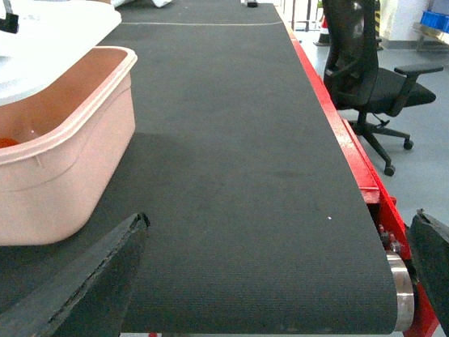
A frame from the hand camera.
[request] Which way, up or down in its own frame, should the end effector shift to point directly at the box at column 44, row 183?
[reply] Go down.
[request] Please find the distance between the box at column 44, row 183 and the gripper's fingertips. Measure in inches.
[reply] Around 11.5 in to the box at column 44, row 183.
